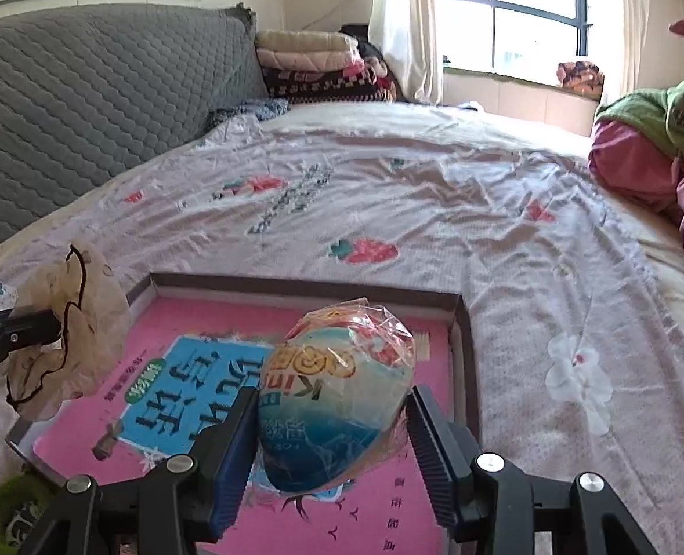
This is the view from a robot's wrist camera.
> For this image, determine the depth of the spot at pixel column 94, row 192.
about 0.7 meters
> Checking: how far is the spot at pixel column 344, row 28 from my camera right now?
about 2.1 meters
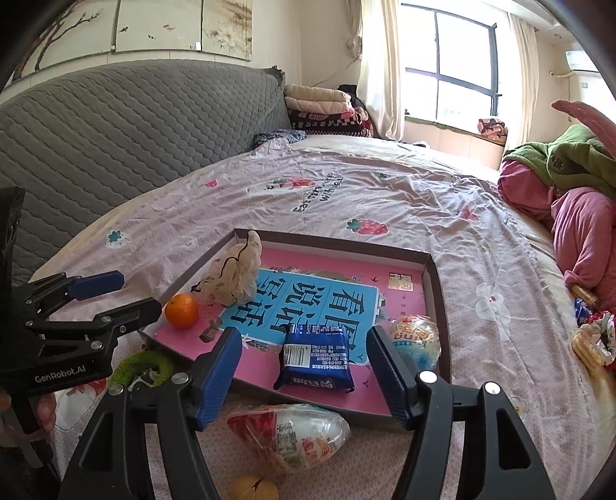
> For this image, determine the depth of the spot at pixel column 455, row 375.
about 0.2 meters
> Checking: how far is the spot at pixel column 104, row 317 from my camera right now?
about 0.1 meters
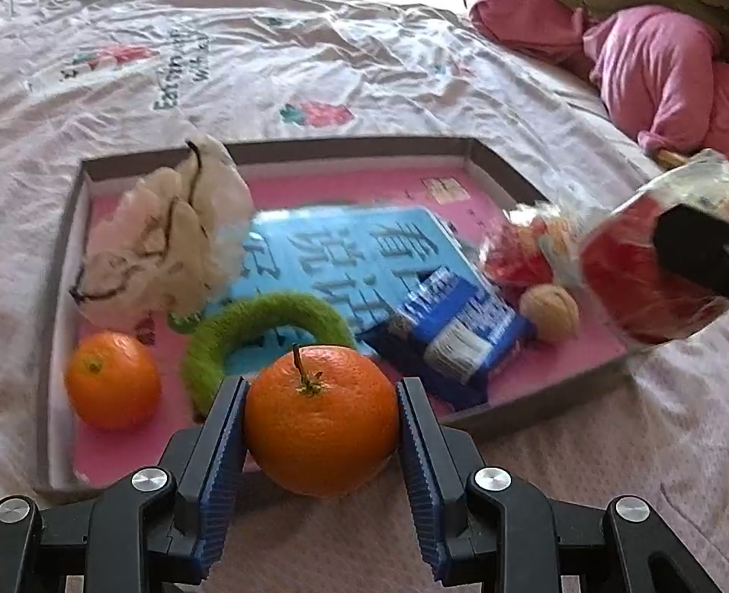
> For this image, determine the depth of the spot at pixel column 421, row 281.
about 0.3 meters
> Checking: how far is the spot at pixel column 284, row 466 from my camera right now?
about 0.1 meters
